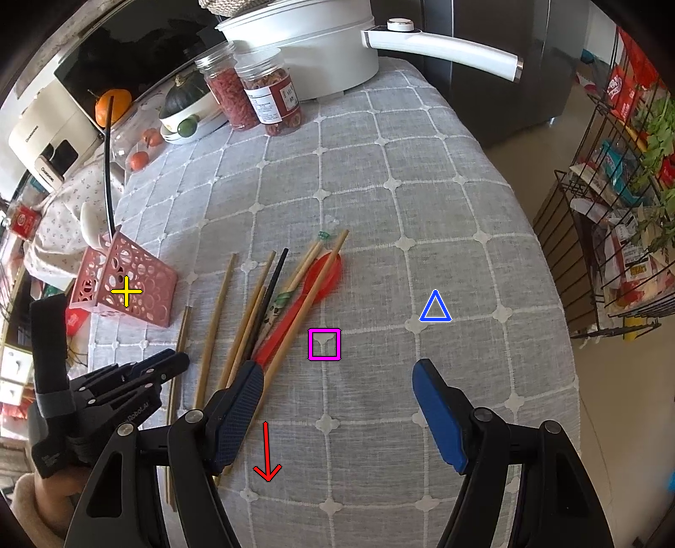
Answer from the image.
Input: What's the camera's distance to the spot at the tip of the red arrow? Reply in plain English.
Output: From the viewpoint of this photo, the spot at the tip of the red arrow is 16.7 cm away.
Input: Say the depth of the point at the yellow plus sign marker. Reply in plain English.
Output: The point at the yellow plus sign marker lies at roughly 17.9 cm from the camera.
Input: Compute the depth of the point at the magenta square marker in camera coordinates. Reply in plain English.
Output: The estimated depth of the point at the magenta square marker from the camera is 19.7 cm.
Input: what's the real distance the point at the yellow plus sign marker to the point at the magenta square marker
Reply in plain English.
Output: Measured point to point, the point at the yellow plus sign marker and the point at the magenta square marker are 18.8 cm apart.
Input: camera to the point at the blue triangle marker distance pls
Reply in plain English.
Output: The image puts the point at the blue triangle marker at a depth of 19.0 cm.
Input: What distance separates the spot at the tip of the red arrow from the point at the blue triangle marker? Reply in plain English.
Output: A straight line from the spot at the tip of the red arrow to the point at the blue triangle marker would be 19.3 cm long.
